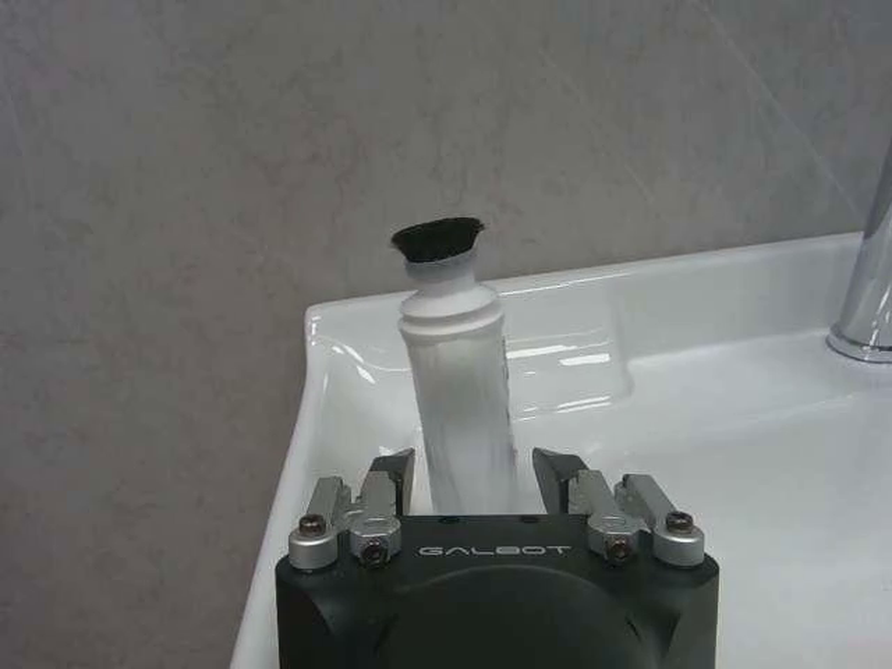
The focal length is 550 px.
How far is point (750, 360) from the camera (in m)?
0.40
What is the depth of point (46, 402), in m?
0.40
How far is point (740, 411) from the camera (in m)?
0.34
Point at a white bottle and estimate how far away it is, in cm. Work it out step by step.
Position in the image: (457, 404)
Opposite edges: (412, 371), (506, 363)
Span in pixels = sqrt((506 - 412)^2 + (371 - 363)^2) = 94 px
Actual span: about 3.5 cm
Depth = focal length * actual span / span in pixels = 550 * 3.5 / 94 = 20.5 cm
